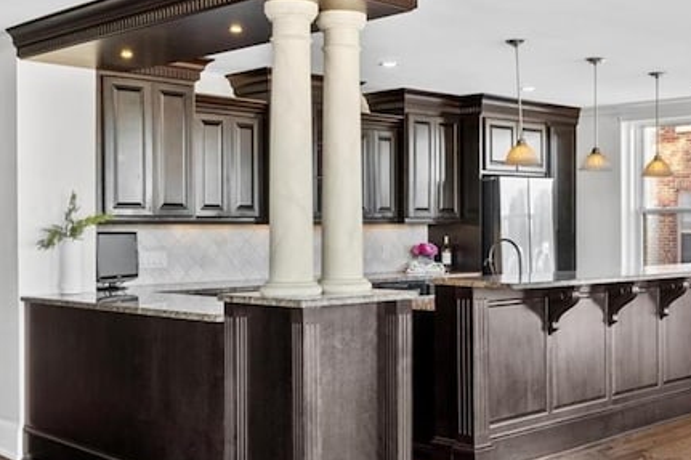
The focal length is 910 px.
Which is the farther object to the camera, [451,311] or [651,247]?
[651,247]

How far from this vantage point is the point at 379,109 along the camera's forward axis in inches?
309

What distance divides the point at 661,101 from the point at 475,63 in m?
2.75

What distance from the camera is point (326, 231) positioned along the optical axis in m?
4.10

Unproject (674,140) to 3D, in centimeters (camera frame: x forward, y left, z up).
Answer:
(832, -306, 84)

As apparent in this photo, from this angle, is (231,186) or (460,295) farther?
(231,186)

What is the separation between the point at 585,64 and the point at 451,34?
4.73ft

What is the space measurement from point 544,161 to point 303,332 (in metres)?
5.24

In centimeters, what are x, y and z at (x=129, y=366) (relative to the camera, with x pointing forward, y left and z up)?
(465, 108, -68)

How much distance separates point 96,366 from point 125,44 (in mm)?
1715

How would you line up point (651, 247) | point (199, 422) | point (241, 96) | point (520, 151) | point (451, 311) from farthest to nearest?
point (651, 247)
point (241, 96)
point (520, 151)
point (451, 311)
point (199, 422)

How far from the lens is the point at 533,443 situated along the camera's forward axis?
5.19 metres

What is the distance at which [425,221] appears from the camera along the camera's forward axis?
7.91 meters

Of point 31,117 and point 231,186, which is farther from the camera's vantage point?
point 231,186

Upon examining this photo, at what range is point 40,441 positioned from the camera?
5.31 metres

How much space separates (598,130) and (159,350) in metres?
5.71

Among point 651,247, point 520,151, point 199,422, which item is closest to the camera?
point 199,422

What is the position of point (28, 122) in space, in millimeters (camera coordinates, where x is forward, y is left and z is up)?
(5376, 1820, 618)

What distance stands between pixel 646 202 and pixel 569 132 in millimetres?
1000

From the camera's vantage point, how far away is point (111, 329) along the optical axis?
15.6ft

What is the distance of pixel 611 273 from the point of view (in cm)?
572

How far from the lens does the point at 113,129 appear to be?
5.75m

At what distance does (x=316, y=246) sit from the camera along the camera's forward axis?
767cm
